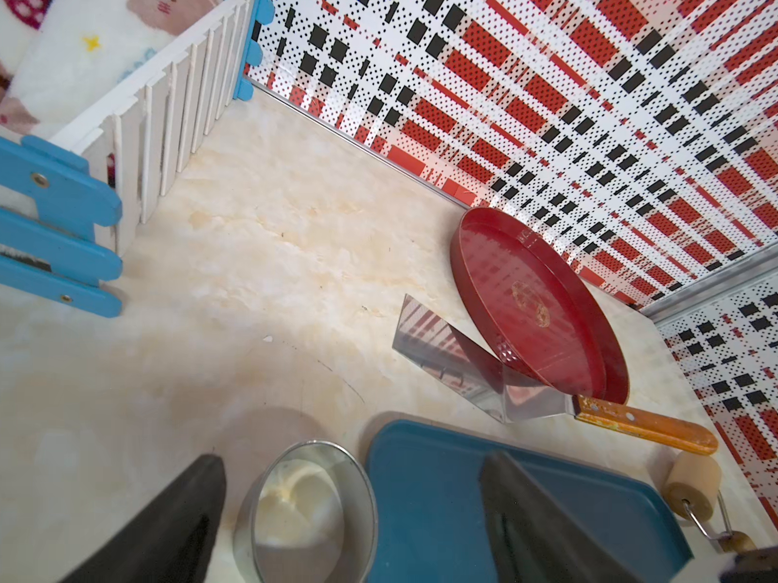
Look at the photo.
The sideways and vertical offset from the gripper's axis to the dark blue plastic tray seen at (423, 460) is 5.5 cm to the right and 12.9 cm down.
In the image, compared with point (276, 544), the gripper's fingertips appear higher.
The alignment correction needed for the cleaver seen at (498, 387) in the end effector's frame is 15.3 cm to the right and 15.0 cm down.
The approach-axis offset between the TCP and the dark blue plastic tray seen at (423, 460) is 10.1 cm.
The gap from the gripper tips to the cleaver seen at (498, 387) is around 29.0 cm.
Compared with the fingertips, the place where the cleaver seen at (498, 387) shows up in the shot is higher.
